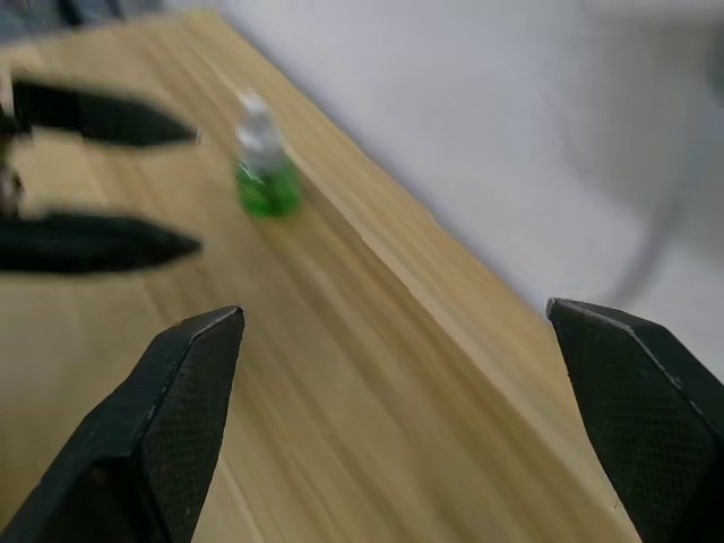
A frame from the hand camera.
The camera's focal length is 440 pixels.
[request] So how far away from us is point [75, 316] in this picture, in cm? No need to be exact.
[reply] 26 centimeters.
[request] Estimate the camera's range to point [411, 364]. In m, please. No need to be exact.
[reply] 0.25 meters.
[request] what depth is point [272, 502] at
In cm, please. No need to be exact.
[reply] 21 centimeters.
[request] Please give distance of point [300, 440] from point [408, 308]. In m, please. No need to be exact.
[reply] 0.10 meters.
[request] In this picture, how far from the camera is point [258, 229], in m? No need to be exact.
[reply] 0.31 meters.
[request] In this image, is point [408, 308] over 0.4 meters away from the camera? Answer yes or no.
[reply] No.
